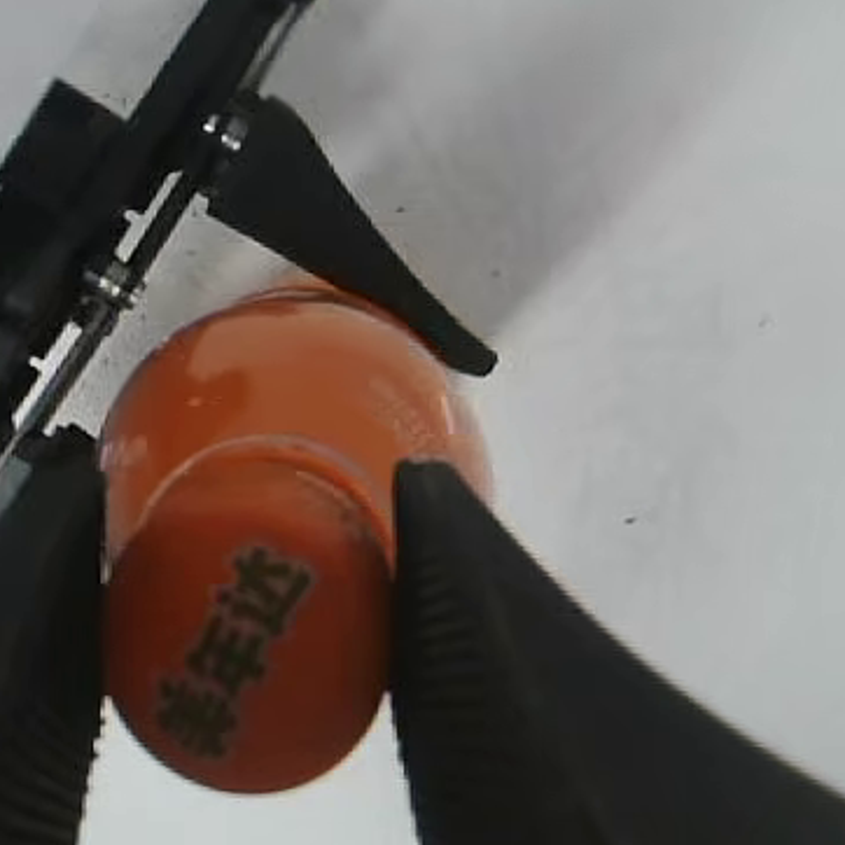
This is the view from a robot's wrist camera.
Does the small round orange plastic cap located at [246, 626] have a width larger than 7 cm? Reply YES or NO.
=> NO
